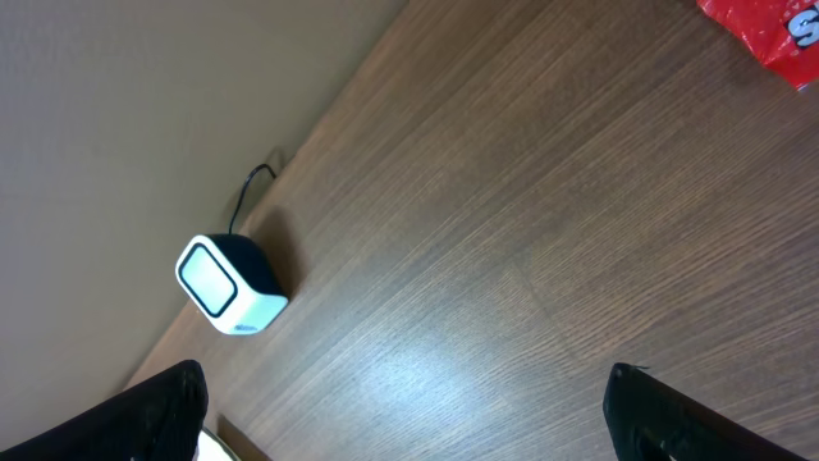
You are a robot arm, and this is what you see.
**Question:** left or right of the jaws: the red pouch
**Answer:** right

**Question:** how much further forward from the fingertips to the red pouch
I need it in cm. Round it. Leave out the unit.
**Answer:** 22

